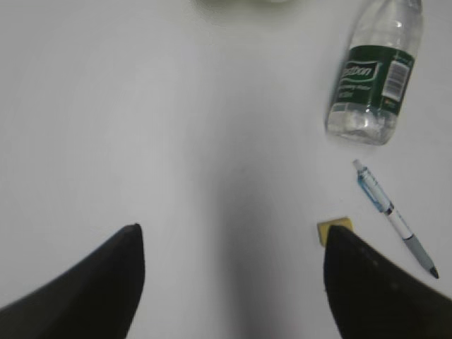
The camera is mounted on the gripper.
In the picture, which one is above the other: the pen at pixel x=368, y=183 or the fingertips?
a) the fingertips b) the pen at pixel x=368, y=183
b) the pen at pixel x=368, y=183
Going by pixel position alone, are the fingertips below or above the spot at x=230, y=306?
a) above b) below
a) above
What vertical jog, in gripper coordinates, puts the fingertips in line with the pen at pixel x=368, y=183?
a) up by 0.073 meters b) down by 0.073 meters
b) down by 0.073 meters
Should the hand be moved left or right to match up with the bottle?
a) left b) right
b) right
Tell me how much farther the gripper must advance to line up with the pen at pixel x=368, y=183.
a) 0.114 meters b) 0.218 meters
b) 0.218 meters
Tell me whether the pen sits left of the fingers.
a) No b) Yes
a) No
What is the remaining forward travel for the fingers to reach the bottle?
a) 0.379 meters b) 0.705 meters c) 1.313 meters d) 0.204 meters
d) 0.204 meters
